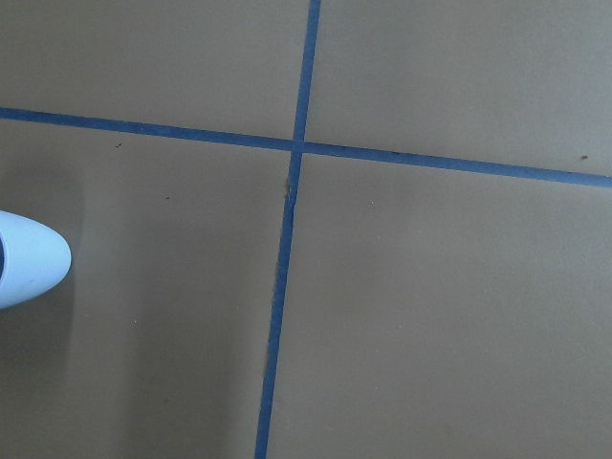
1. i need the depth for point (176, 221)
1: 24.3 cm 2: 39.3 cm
2
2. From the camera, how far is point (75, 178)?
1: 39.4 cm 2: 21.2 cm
1
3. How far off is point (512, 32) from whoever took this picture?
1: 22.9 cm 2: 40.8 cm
2
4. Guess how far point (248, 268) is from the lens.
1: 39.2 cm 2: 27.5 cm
1
